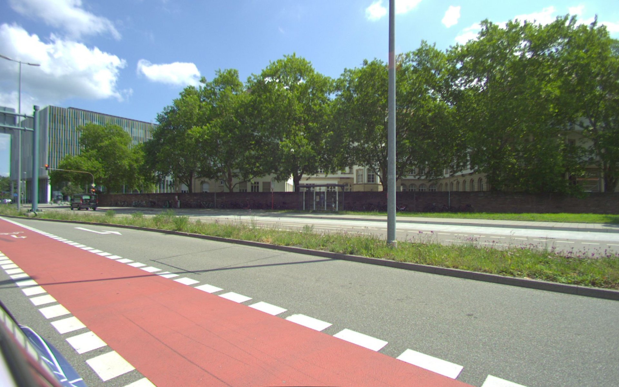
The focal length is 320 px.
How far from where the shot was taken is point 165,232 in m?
12.6

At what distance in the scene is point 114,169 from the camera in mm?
60085

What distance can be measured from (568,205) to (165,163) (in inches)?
1779

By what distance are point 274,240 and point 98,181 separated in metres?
60.7

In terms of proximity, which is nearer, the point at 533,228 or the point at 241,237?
the point at 241,237

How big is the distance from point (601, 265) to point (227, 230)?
9.71 m

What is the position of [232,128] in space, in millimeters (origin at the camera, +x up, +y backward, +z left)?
(7060, -36485, 8141)

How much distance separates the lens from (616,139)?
28366 mm

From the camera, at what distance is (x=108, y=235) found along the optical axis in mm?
12655

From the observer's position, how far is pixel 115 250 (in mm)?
9080

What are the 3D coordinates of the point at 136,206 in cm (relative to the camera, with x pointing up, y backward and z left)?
(-217, -5252, 2749)

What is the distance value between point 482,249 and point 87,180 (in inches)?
2978

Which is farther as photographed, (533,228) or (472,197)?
(472,197)

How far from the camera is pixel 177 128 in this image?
1777 inches

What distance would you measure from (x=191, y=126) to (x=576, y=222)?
3563 cm

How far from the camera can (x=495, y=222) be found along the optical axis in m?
17.8

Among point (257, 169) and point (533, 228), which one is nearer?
point (533, 228)

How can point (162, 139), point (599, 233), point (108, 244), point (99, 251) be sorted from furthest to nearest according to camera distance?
point (162, 139) > point (599, 233) > point (108, 244) > point (99, 251)

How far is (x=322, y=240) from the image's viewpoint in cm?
883

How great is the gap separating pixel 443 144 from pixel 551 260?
26642 millimetres

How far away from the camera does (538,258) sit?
20.5 ft

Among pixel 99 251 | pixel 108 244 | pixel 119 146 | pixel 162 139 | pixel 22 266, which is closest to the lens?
pixel 22 266

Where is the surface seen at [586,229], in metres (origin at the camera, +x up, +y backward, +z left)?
(-1.62, -14.53, -12.73)
